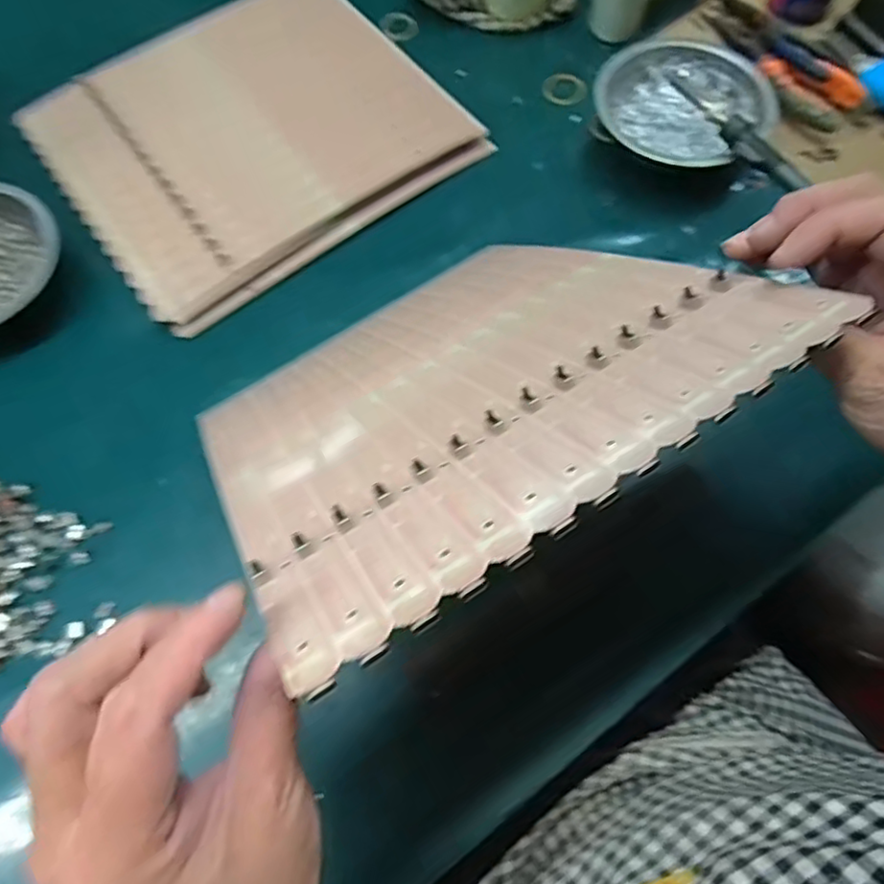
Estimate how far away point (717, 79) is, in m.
0.468
